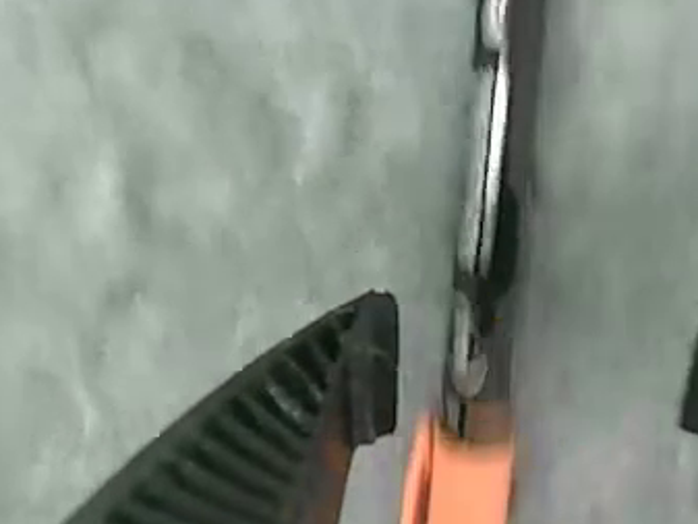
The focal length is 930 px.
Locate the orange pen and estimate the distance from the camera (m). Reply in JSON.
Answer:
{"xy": [496, 152], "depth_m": 0.125}

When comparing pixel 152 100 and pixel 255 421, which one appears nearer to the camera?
pixel 255 421

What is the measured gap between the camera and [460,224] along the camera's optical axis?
5.17 inches

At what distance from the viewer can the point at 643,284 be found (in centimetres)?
13.9

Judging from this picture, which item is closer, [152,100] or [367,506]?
[152,100]

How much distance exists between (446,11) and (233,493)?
0.069 m

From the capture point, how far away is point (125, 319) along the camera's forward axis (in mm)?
143

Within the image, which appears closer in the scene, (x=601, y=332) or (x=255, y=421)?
(x=255, y=421)

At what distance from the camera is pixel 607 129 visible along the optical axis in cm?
13.1

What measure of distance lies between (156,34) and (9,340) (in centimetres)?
5.0

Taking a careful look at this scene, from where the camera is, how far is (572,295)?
140 millimetres

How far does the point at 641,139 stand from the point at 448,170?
0.094ft

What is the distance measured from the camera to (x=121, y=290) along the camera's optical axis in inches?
5.56

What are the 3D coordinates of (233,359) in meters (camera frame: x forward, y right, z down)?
(0.145, -0.017, 0.014)

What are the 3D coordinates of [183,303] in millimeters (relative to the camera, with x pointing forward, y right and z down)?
(142, -24, 6)

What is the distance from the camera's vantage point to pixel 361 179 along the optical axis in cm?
13.5

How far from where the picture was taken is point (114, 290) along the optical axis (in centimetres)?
14.1

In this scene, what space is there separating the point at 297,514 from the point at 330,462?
0.014 meters
